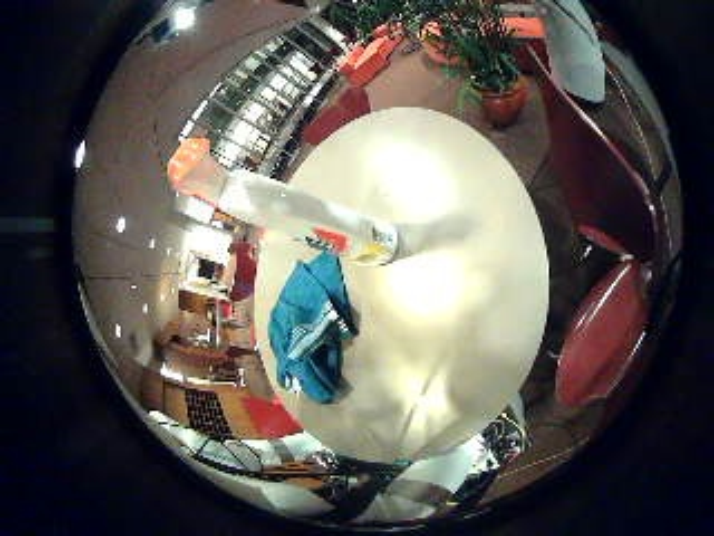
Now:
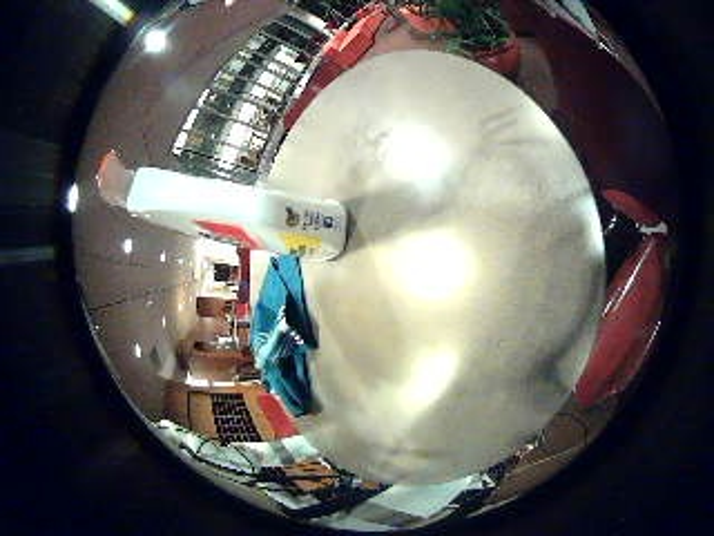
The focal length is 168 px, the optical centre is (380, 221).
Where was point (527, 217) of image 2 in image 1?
[508, 245]
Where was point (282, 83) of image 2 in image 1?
[293, 90]
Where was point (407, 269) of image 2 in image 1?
[442, 270]
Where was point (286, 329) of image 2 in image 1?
[335, 319]
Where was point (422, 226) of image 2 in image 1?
[452, 246]
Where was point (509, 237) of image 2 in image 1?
[498, 254]
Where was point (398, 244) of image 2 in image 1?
[436, 255]
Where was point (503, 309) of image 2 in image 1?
[495, 289]
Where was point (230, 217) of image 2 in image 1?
[344, 230]
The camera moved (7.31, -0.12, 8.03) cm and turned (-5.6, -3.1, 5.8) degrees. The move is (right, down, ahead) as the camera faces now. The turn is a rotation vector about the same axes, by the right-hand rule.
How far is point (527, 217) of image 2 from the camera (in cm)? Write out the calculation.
Same point in image 1: (508, 245)
Lens distortion: too large to triangulate
Depth ~ 7.4 cm
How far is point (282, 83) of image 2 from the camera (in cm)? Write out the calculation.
Same point in image 1: (293, 90)
Lens distortion: too large to triangulate
Depth ~ 374.6 cm
